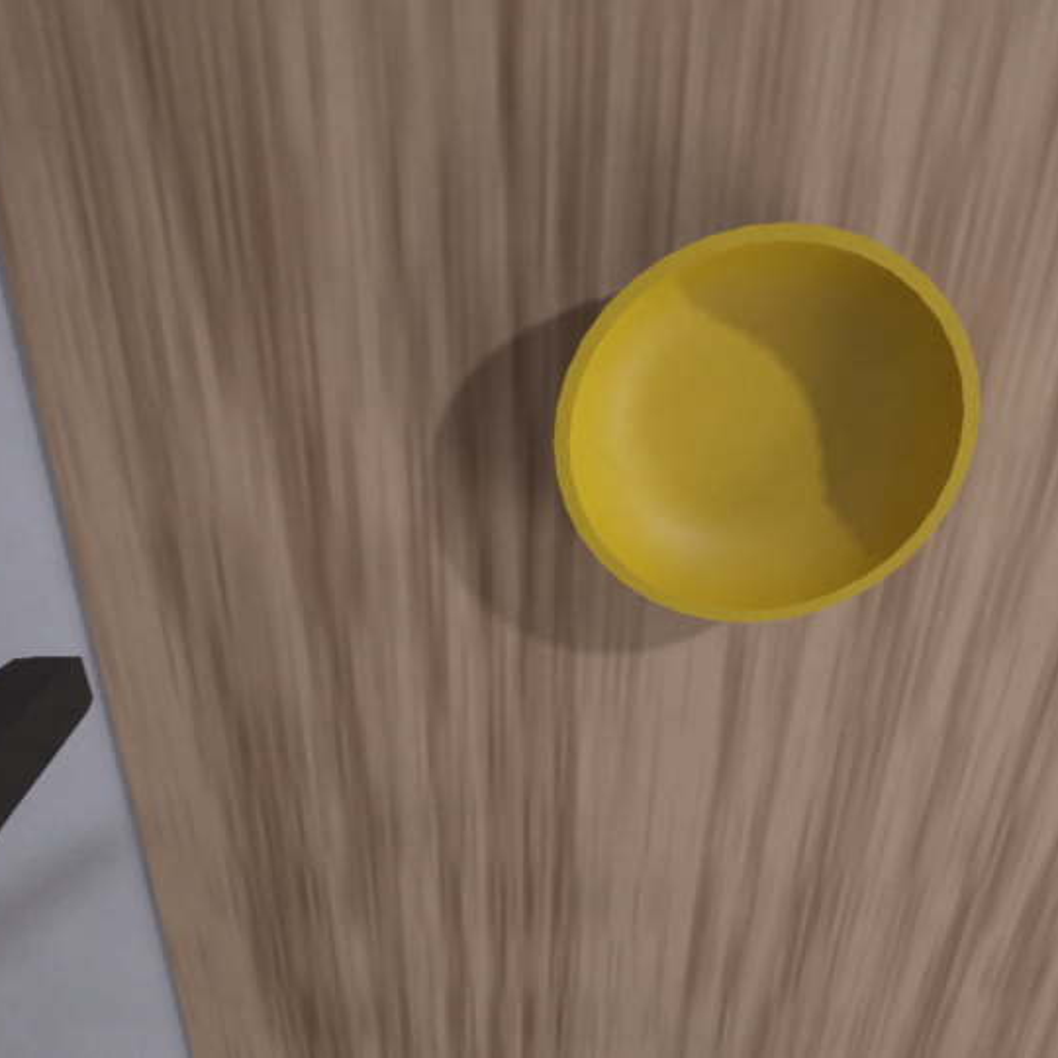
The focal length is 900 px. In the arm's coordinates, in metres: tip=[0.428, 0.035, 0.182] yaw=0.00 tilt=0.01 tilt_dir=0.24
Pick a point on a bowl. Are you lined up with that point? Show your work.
Bowl: pixel (767, 422)
Where the gripper would land: (572, 398)
Error right in the picture ≈ 0.041 m
Error up in the picture ≈ -0.011 m
Picture right, in the arm's axes = (cos(yaw), sin(yaw)) = (cos(0.00), sin(0.00)) = (1.000, 0.000)
Picture up, in the arm's axes = (-sin(yaw), cos(yaw)) = (0.000, 1.000)
Move = error right × picture right + error up × picture up = 0.041 × (1.000, 0.000) + (-0.011) × (0.000, 1.000) = (0.041, -0.011) m
New position = tip + move = (0.428, 0.035) + (0.041, -0.011) = (0.469, 0.024) m
Length of the move = √(0.041² + (-0.011)²) = 0.042 m
Lined up (within 0.02 m)? 0.042 ≥ 0.02, so no
